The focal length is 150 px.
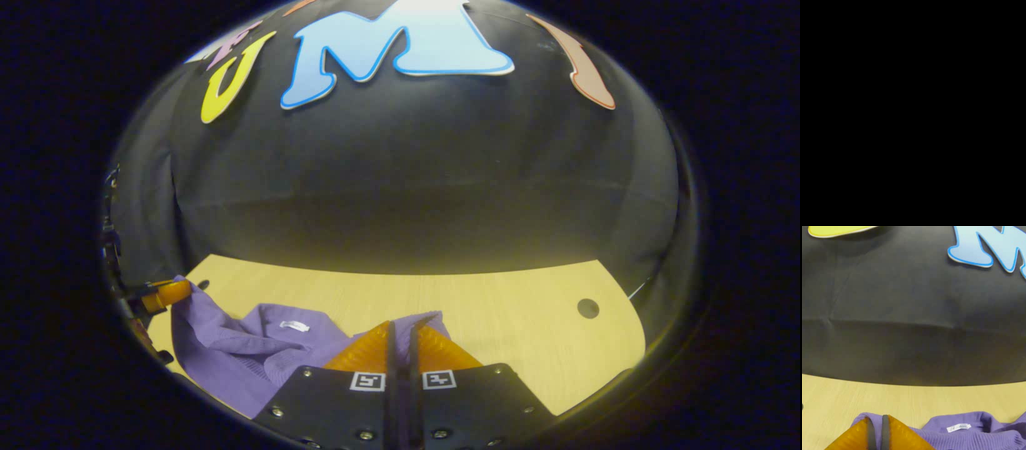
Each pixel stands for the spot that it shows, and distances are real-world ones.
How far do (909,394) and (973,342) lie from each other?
0.767 ft

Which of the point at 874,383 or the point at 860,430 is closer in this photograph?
the point at 860,430

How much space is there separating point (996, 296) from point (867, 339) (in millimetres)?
380

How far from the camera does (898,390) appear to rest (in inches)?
14.84

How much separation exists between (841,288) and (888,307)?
0.144m

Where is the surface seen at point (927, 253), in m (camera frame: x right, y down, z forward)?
(0.049, -0.239, 0.309)

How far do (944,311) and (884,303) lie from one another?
148 millimetres

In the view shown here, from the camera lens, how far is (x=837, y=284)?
332mm

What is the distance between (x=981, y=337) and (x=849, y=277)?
396 mm

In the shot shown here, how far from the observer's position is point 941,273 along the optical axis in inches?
12.63

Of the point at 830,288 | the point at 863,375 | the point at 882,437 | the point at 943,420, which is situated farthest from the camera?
the point at 863,375

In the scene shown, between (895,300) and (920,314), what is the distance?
0.071 m

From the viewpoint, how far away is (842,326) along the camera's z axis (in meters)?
0.362

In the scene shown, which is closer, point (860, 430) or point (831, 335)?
point (860, 430)

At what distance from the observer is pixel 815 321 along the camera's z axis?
357 millimetres

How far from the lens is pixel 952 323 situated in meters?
0.359

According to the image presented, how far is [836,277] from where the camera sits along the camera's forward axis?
12.88 inches

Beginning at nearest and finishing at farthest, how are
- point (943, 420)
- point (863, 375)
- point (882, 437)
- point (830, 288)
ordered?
point (882, 437) < point (943, 420) < point (830, 288) < point (863, 375)

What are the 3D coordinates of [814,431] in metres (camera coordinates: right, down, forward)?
(-0.188, 0.216, 0.184)

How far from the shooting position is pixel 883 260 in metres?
0.320

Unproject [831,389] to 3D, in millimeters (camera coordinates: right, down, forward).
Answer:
(-219, 160, 329)

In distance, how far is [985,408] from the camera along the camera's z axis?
13.10 inches

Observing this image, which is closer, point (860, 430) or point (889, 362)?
point (860, 430)
